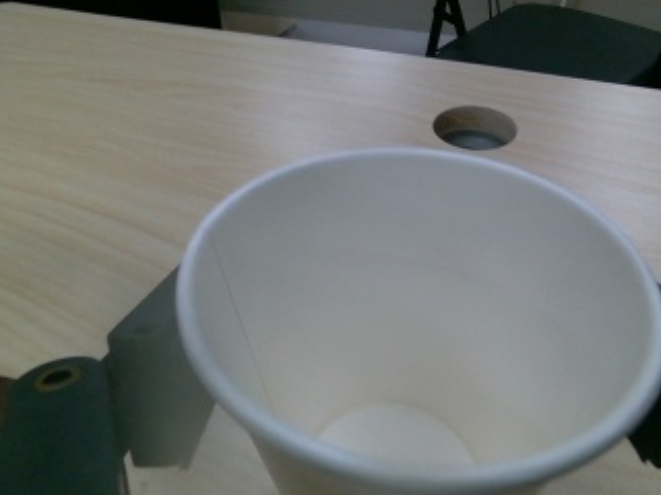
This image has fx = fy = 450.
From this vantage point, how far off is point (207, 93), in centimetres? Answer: 31.9 cm
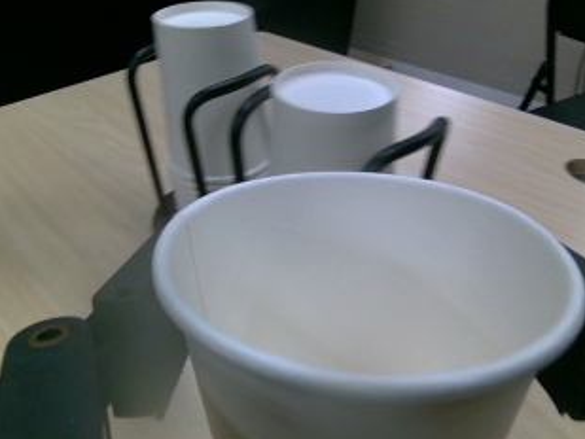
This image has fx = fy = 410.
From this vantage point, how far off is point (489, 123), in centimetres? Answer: 44.7 cm
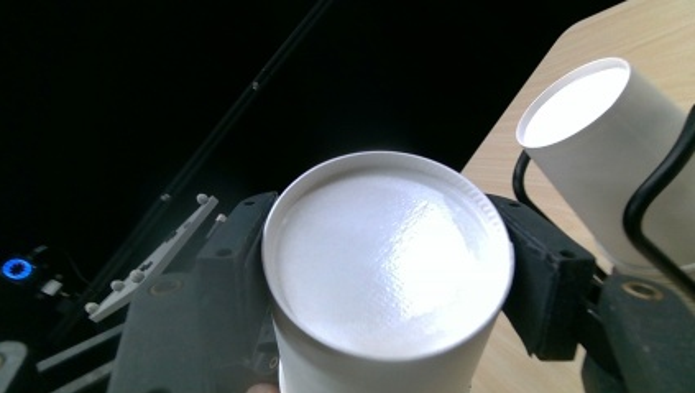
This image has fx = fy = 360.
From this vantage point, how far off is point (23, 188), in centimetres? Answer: 98.1 cm
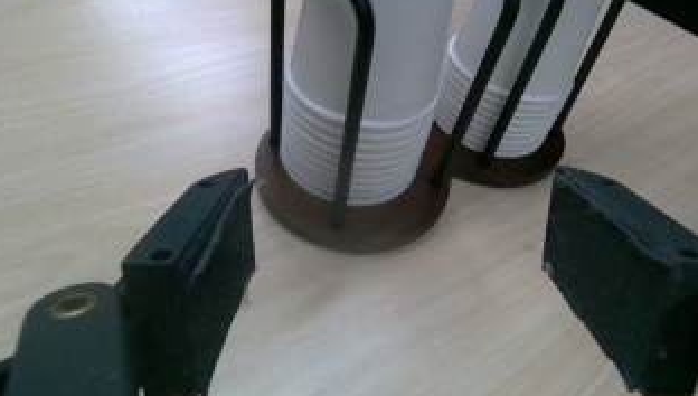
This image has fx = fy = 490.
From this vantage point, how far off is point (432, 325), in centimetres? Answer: 21.9 cm
